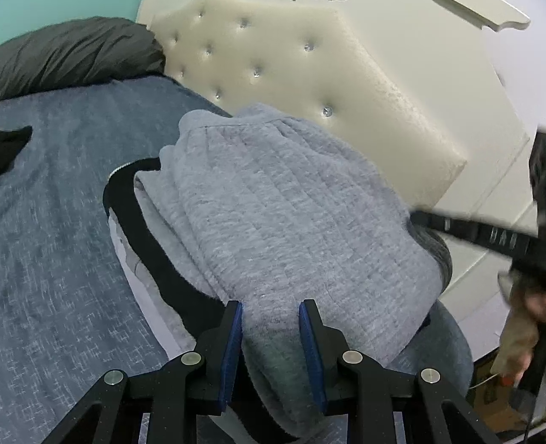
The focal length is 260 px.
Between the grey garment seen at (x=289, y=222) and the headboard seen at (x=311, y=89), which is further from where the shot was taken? It's the headboard.
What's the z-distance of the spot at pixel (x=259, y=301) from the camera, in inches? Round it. Somewhere near 4 inches.
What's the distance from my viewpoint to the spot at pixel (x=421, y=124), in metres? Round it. I'd say 0.35 metres.
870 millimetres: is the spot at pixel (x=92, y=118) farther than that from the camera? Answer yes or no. no
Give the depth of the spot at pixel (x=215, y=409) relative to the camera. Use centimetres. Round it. 6 centimetres from the camera.
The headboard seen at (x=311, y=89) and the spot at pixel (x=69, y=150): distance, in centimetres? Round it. Around 47 centimetres, point to point.
